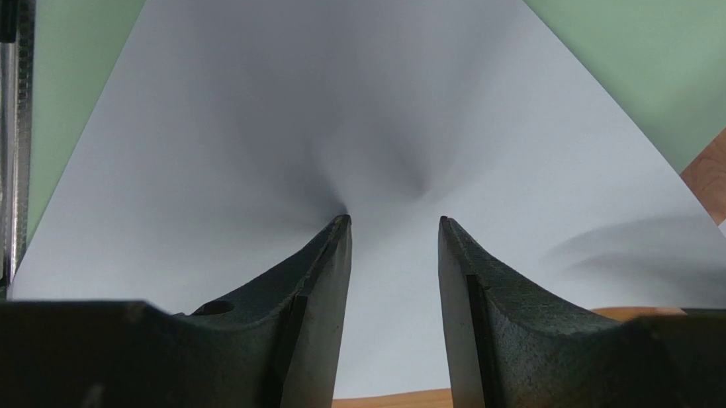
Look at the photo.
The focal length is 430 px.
- In order to align with the sheet located at (x=344, y=79), should the arm translate left or right?
- Left.
- How far from the camera would you say the sheet located at (x=344, y=79) is?
- 0.117m.
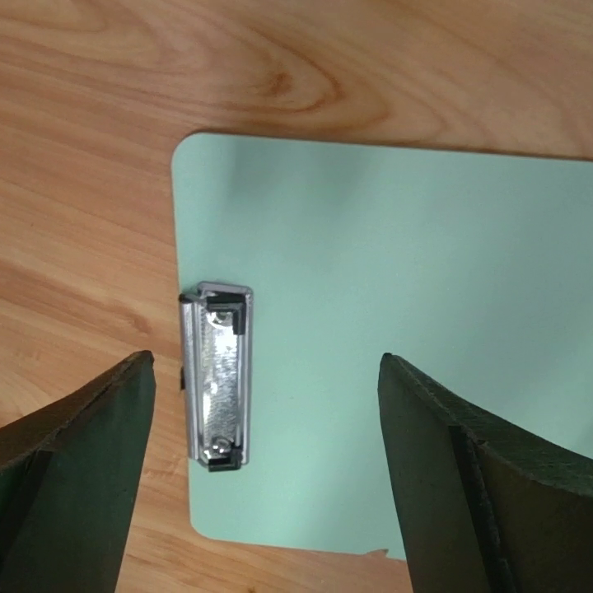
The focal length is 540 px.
- In order to align with the metal clip located at (x=218, y=305), should the arm translate left or right?
- Left.
- How far from the camera would you say the metal clip located at (x=218, y=305) is?
- 0.214m.
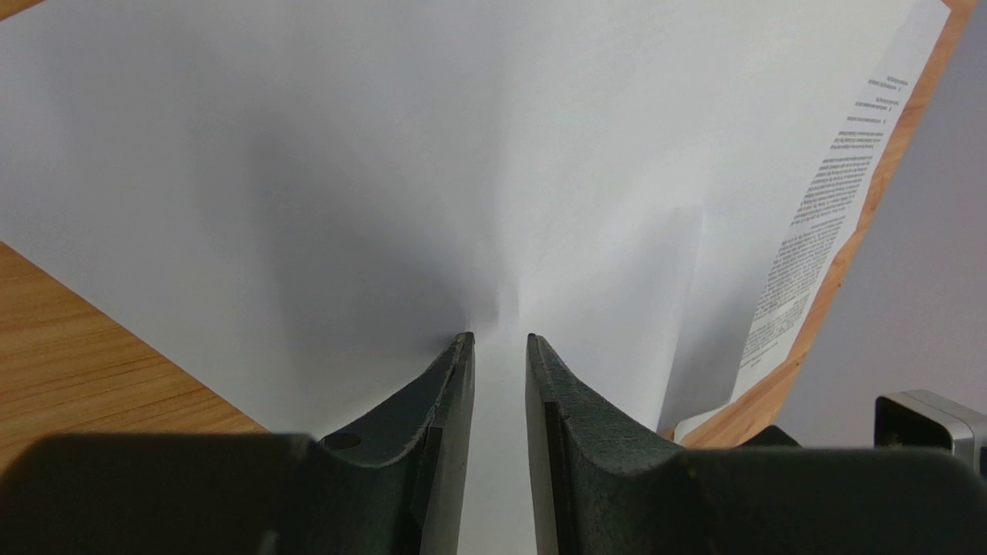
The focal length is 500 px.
- In order to align with the sheet located at (x=827, y=214), should the arm translate left or right?
- Right.
- How far from the camera would you say the sheet located at (x=827, y=214) is?
- 0.353m.
